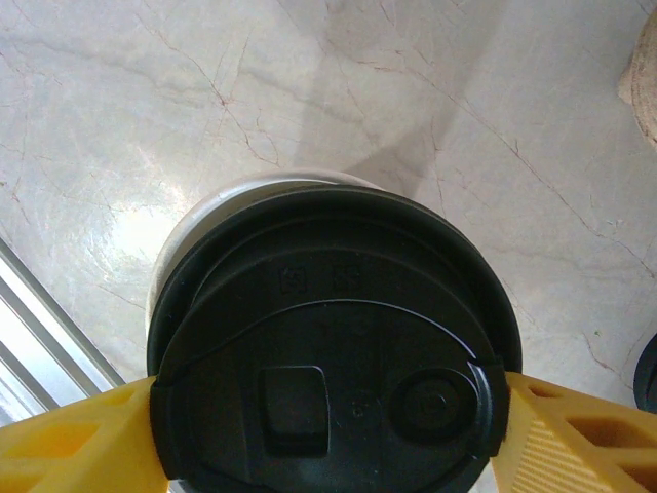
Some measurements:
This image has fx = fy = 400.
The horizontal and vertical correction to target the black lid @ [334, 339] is zero centimetres right and two centimetres up.
